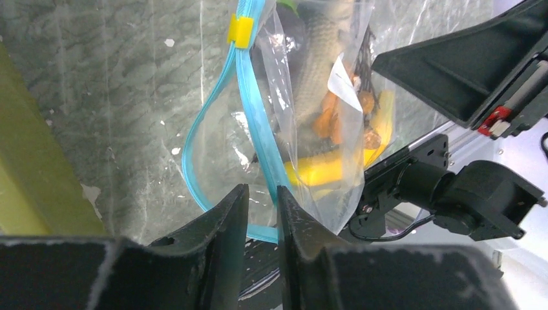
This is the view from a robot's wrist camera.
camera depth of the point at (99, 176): 237 mm
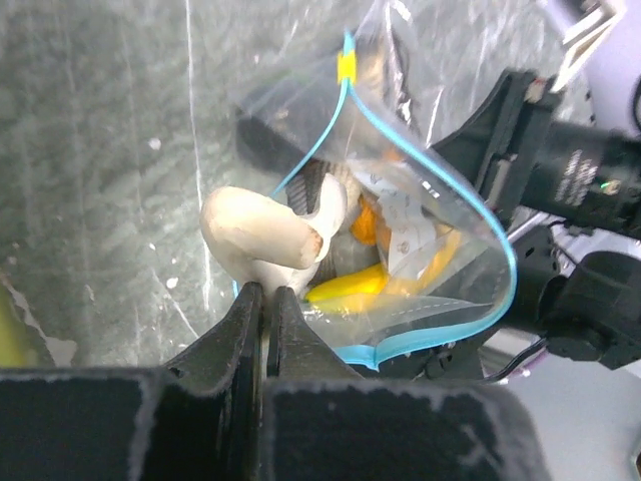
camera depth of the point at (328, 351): 89 mm
